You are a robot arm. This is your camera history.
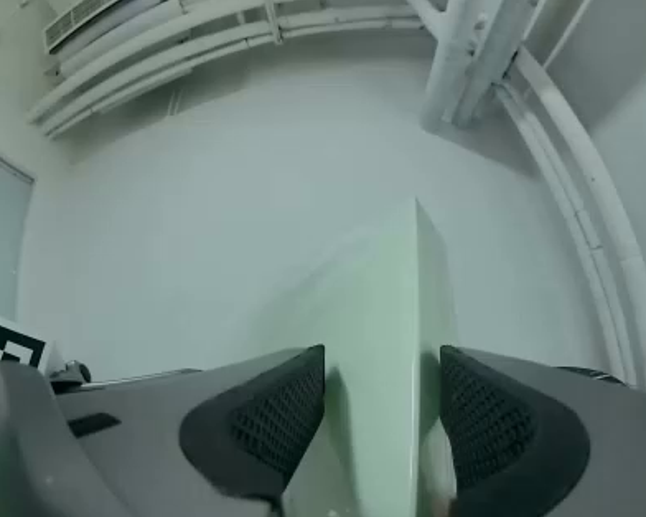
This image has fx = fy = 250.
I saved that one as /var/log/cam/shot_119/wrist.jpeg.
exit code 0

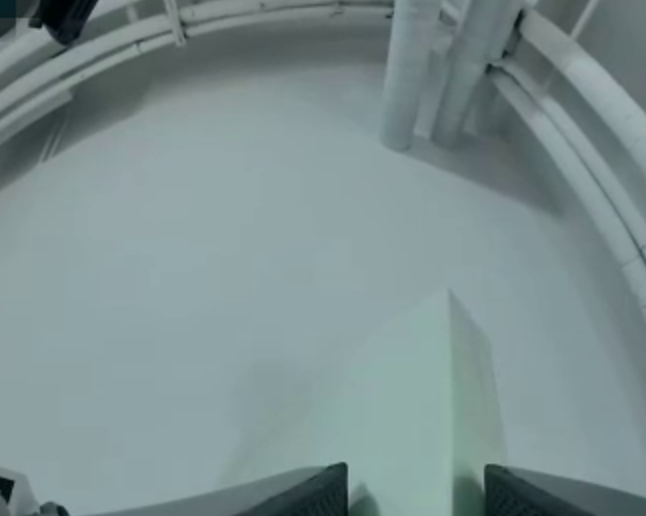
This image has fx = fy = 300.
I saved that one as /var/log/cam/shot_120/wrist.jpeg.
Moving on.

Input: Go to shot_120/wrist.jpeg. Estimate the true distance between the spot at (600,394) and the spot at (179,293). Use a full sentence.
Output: The estimated distance from the spot at (179,293) to the spot at (600,394) is 1245mm.
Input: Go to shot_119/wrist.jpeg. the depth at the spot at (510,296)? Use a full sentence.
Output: The distance from the camera to the spot at (510,296) comes out to 909mm.
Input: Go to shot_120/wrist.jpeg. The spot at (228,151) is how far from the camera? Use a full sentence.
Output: Looking through the camera, the spot at (228,151) is about 1115mm away.
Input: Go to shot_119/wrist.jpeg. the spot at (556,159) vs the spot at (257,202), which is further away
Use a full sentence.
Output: Between the spot at (556,159) and the spot at (257,202), the one lying at greater depth is the spot at (257,202).
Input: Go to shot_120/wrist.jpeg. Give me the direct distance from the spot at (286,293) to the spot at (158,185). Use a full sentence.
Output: The estimated distance from the spot at (158,185) to the spot at (286,293) is 645mm.
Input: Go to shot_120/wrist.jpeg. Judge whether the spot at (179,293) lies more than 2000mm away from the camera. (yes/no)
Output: no
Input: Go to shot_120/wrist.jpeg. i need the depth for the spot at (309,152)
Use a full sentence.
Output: The image puts the spot at (309,152) at a depth of 1073mm.
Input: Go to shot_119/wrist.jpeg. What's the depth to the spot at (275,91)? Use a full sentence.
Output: The spot at (275,91) has a depth from the camera of 1337mm.
